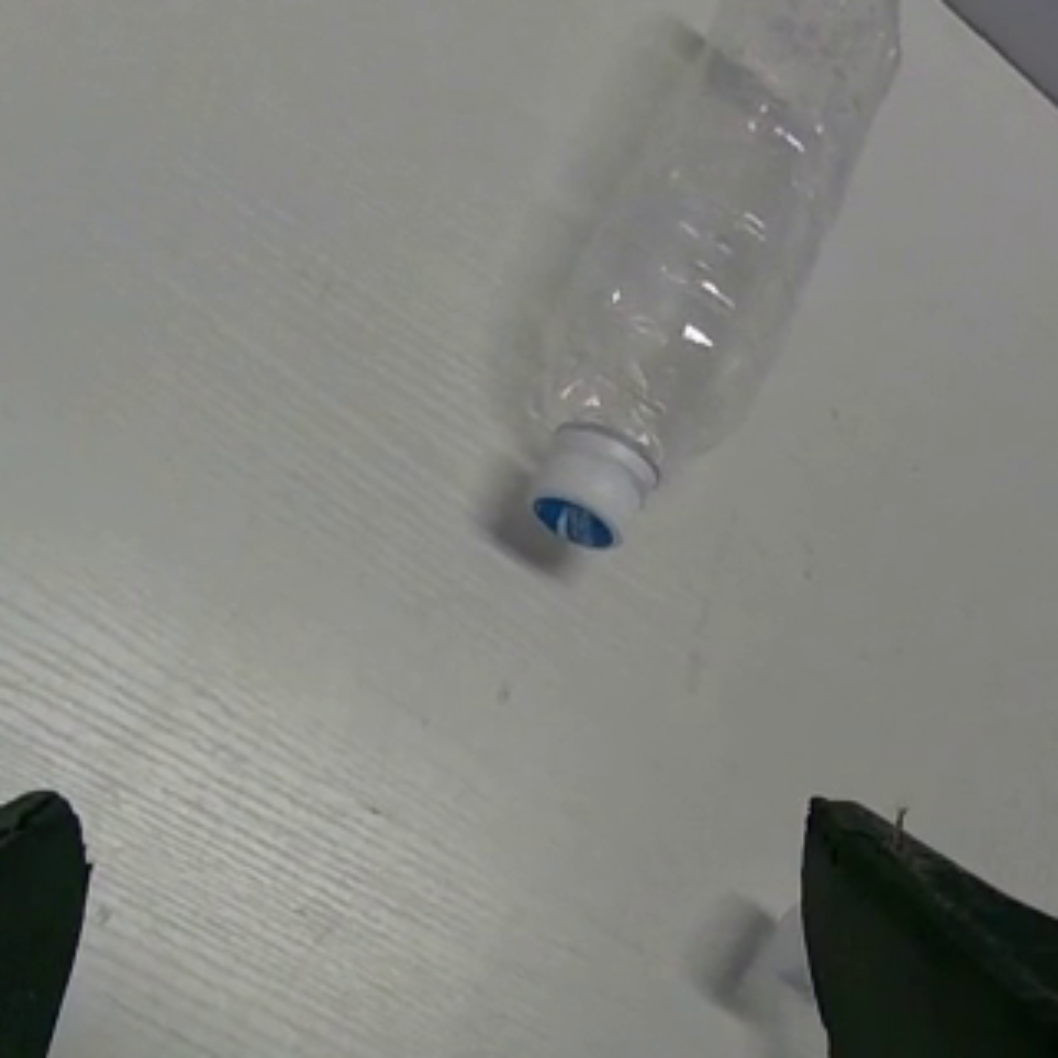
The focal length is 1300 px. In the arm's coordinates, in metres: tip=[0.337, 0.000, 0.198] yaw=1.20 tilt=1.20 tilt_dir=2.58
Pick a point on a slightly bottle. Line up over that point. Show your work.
Slightly bottle: pixel (680, 298)
Spot straight below the gripper: (117, 937)
Gap right in the image ≈ 0.159 m
Gap up in the image ≈ 0.208 m
Image right, in the arm's axes = (cos(yaw), sin(yaw)) = (cos(1.20), sin(1.20)) = (0.362, 0.932)
Image up, in the arm's axes = (-sin(yaw), cos(yaw)) = (-0.932, 0.362)
Move = gap right · image right + gap up · image up = 0.159 · (0.362, 0.932) + 0.208 · (-0.932, 0.362) = (-0.136, 0.223) m
Target = tip + move = (0.337, 0.000) + (-0.136, 0.223) = (0.201, 0.223) m
Length of the move = √((-0.136)² + 0.223²) = 0.261 m
Lined up already (within 0.02 m)? 0.261 ≥ 0.02, so no
